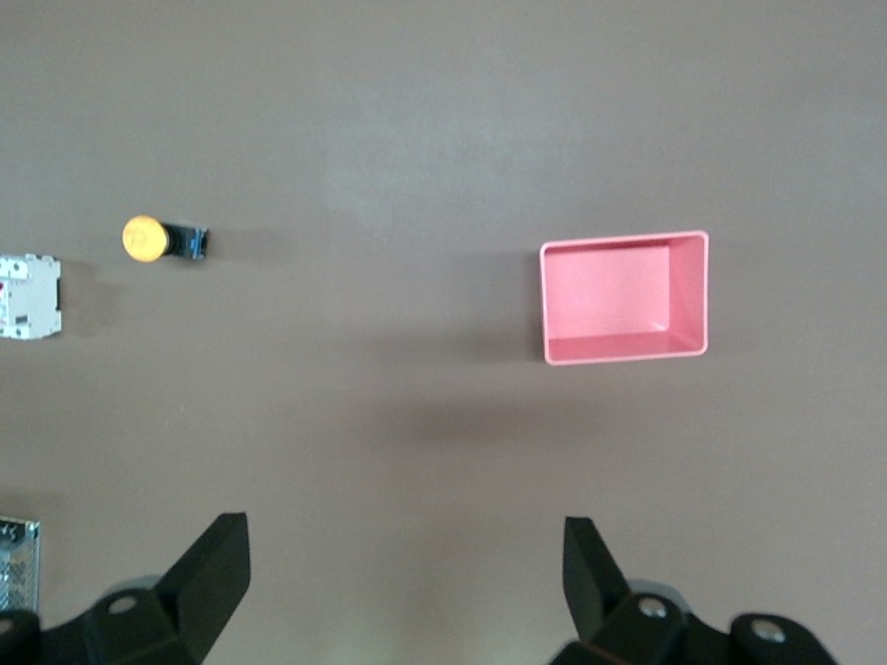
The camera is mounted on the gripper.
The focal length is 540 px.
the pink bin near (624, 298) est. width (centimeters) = 14.9
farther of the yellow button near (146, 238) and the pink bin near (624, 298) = pink bin
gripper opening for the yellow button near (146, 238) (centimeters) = 4.1
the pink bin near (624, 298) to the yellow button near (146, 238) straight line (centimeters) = 44.8
